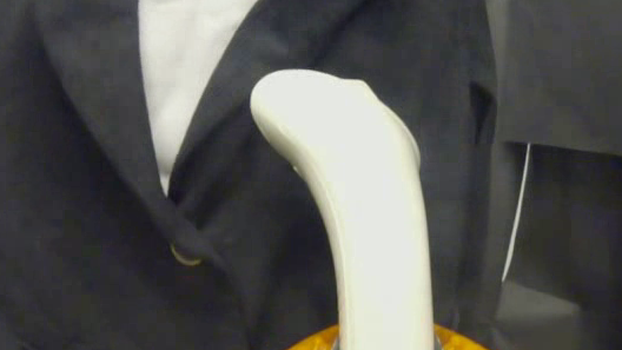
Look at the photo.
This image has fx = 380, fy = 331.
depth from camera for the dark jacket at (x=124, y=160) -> 0.181 m.
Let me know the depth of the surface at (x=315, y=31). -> 0.210 m.
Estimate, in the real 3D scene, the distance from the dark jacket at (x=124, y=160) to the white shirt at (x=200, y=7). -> 0.119 m.
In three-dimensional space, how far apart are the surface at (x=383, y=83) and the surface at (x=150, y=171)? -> 0.152 m.
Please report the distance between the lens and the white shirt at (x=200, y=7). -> 0.215 m.
